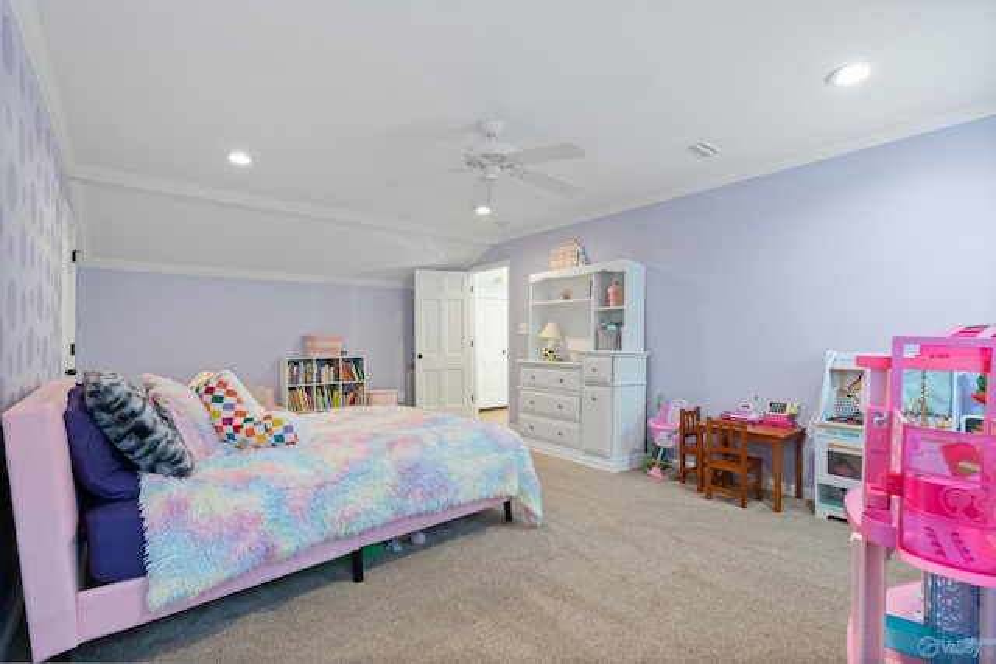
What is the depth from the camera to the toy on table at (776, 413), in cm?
338.7
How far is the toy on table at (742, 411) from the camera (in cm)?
357.8
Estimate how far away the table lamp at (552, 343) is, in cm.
499.6
